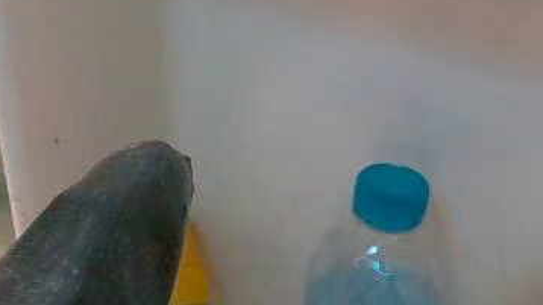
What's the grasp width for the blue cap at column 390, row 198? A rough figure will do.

1 inch

